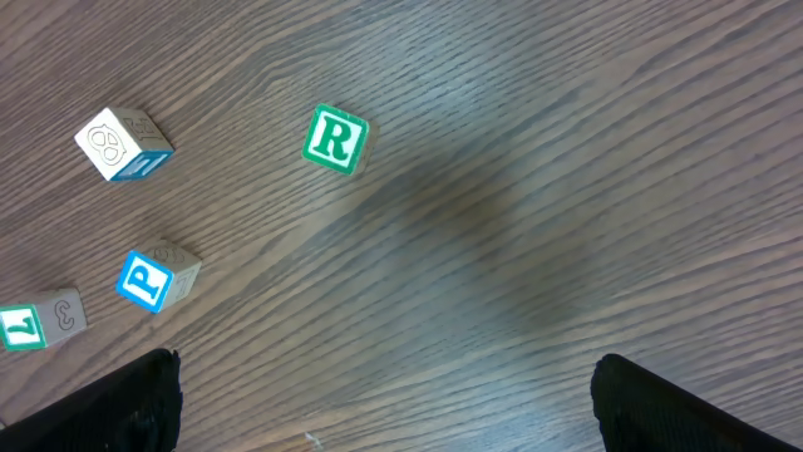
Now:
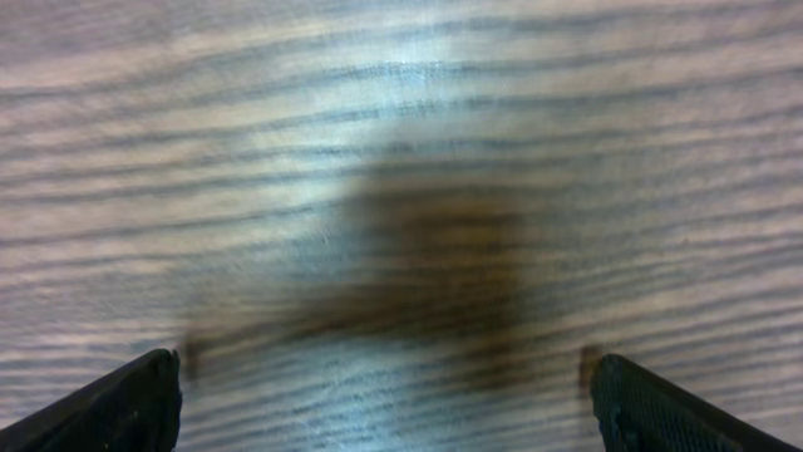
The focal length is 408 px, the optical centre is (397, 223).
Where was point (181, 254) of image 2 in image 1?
[484, 427]
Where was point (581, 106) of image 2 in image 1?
[626, 344]
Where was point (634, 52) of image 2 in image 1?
[642, 321]
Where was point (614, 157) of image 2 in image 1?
[644, 358]
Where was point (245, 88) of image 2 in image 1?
[495, 366]
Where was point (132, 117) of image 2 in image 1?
[455, 385]
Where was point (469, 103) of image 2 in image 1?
[582, 353]
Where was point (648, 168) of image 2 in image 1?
[659, 359]
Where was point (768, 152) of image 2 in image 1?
[706, 343]
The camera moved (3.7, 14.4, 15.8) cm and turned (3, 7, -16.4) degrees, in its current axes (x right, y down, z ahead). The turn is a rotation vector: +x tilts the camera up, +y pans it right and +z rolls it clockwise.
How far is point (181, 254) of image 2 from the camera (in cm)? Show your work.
Same point in image 1: (484, 427)
Lens distortion: small
Without the rotation = (484, 427) rotated by (-3, -7, 16.4) degrees = (370, 462)
Parallax in y = 462 - 254 = 208 px
Pixels from centre = 462 - 223 = 239 px
Depth = (focal length × move down - pixels from centre × move ahead) / parallax = (408 × 14.4 - 239 × 15.8) / 208 = (5875.2 - 3776.2) / 208 = 2099 / 208 = 10.1 cm
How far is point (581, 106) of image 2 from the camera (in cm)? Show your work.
Same point in image 1: (626, 344)
Lens distortion: small
Without the rotation = (626, 344) rotated by (-3, -7, 16.4) degrees = (525, 412)
Parallax in y = 412 - 106 = 306 px
Pixels from centre = 412 - 223 = 189 px
Depth = (focal length × move down - pixels from centre × move ahead) / parallax = (408 × 14.4 - 189 × 15.8) / 306 = (5875.2 - 2986.2) / 306 = 2889 / 306 = 9.4 cm
